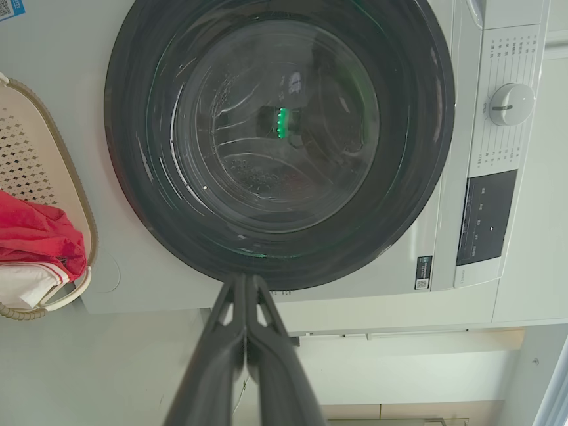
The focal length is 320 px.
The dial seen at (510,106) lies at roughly 37 cm from the camera.
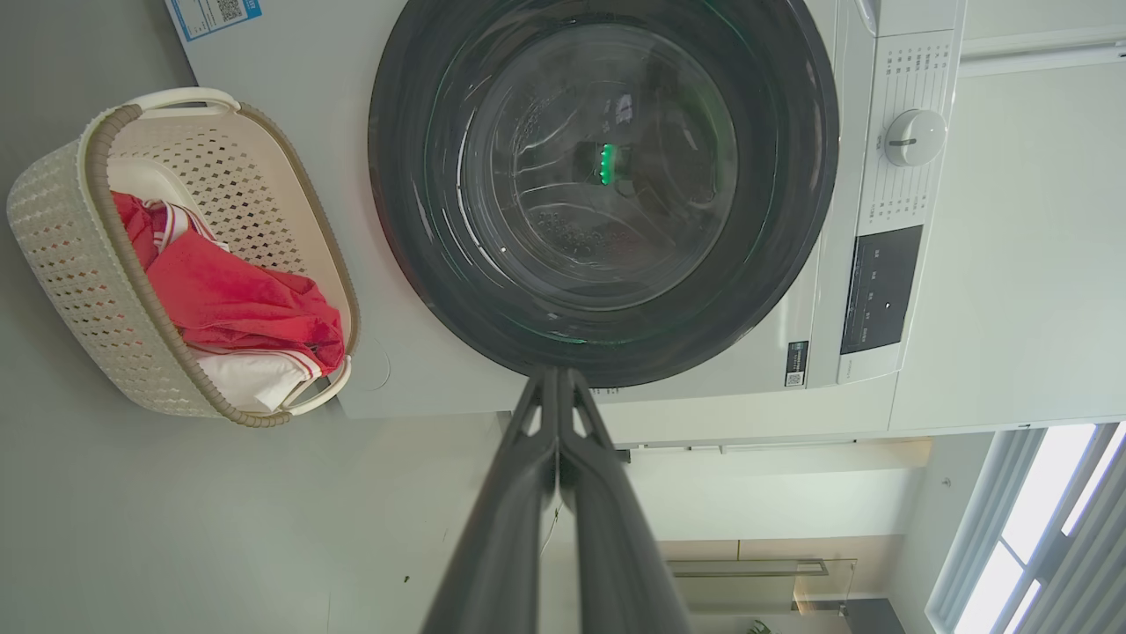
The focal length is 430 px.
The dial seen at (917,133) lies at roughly 36 cm from the camera.
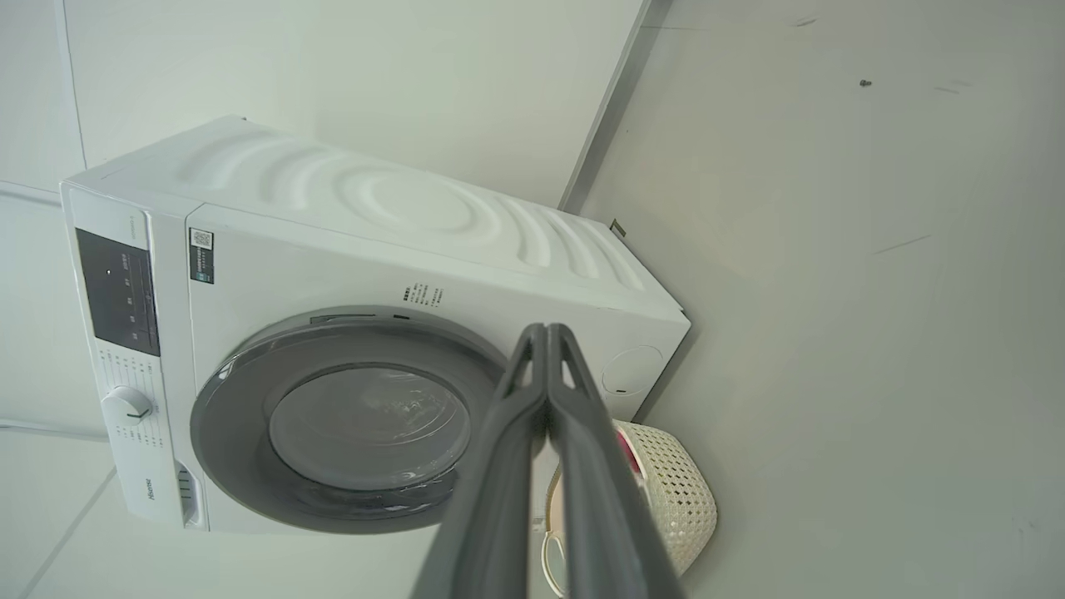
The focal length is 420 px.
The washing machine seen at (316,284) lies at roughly 46 cm from the camera.
